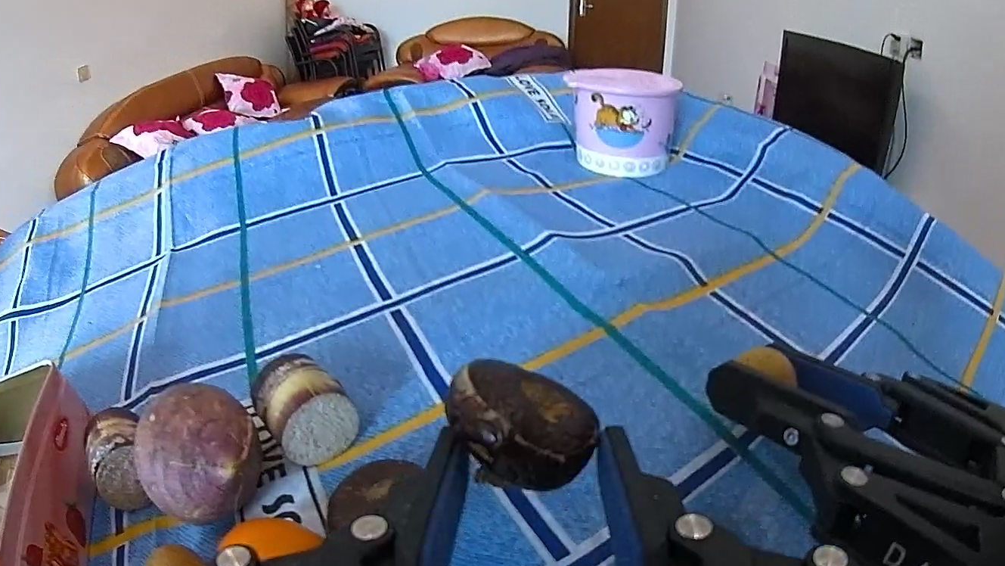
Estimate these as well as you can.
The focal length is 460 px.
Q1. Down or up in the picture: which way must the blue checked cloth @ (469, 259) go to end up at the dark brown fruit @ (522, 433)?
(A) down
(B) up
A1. A

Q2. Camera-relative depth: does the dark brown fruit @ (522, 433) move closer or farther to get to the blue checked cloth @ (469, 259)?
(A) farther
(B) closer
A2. A

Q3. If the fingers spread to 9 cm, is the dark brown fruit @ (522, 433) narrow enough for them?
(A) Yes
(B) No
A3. A

